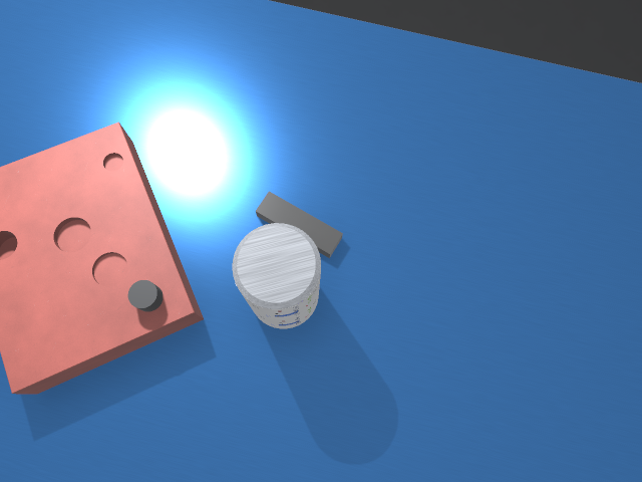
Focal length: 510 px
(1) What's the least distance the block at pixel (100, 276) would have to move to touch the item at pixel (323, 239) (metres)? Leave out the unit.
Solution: 0.09
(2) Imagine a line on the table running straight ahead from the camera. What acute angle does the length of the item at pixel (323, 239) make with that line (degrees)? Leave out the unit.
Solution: 63
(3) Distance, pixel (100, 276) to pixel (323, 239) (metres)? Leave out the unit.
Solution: 0.21
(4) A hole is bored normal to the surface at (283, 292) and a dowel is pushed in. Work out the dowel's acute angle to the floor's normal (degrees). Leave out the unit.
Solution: 0
